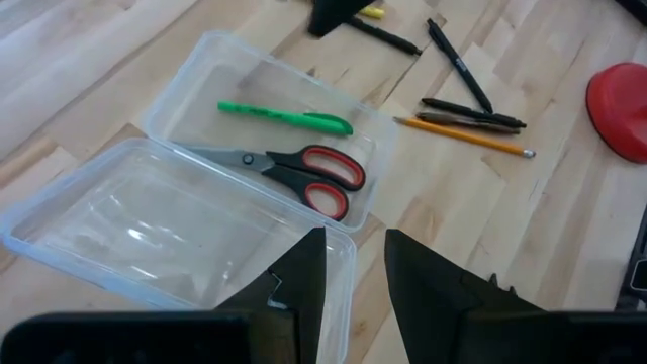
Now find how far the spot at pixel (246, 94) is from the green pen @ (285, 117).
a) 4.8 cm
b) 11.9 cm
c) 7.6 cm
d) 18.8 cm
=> a) 4.8 cm
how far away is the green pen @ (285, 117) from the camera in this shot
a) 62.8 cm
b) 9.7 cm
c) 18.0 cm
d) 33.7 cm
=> d) 33.7 cm
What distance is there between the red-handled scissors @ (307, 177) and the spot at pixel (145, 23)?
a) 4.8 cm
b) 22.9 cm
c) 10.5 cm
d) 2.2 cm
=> b) 22.9 cm
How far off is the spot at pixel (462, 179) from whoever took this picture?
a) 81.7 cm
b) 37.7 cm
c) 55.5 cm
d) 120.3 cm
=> b) 37.7 cm
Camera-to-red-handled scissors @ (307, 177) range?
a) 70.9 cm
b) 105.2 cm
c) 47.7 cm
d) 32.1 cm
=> d) 32.1 cm
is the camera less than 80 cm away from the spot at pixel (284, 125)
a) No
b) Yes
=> b) Yes
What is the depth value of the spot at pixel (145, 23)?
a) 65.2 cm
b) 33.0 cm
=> b) 33.0 cm
